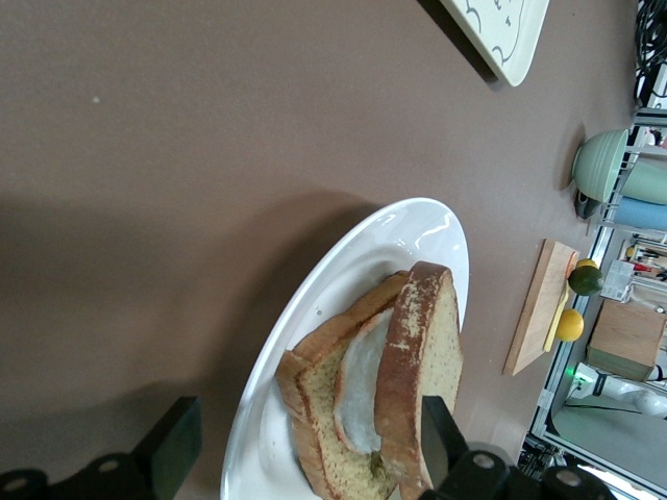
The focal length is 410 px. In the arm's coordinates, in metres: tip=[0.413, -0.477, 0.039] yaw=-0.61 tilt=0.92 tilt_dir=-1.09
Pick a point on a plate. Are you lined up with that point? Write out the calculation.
Plate: at (413, 229)
Spot straight below the gripper: (242, 359)
Offset right in the picture ≈ 0.108 m
Offset up in the picture ≈ 0.037 m
Picture right, in the arm's axes = (cos(yaw), sin(yaw)) = (cos(-0.61), sin(-0.61)) = (0.820, -0.573)
Picture up, in the arm's axes = (-sin(yaw), cos(yaw)) = (0.573, 0.820)
Move = offset right × picture right + offset up × picture up = 0.108 × (0.820, -0.573) + 0.037 × (0.573, 0.820) = (0.110, -0.032) m
Goal = tip + move = (0.413, -0.477) + (0.110, -0.032) = (0.523, -0.509) m
Length of the move = √(0.110² + (-0.032)²) = 0.115 m
Lined up (within 0.02 m)? 0.115 ≥ 0.02, so no
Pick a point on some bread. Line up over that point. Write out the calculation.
Bread: at (422, 358)
Spot straight below the gripper: (242, 359)
Offset right in the picture ≈ 0.048 m
Offset up in the picture ≈ 0.007 m
Picture right, in the arm's axes = (cos(yaw), sin(yaw)) = (cos(-0.61), sin(-0.61)) = (0.820, -0.573)
Picture up, in the arm's axes = (-sin(yaw), cos(yaw)) = (0.573, 0.820)
Move = offset right × picture right + offset up × picture up = 0.048 × (0.820, -0.573) + 0.007 × (0.573, 0.820) = (0.043, -0.022) m
Goal = tip + move = (0.413, -0.477) + (0.043, -0.022) = (0.456, -0.499) m
Length of the move = √(0.043² + (-0.022)²) = 0.048 m
Lined up before moving (within 0.02 m)? 0.048 ≥ 0.02, so no
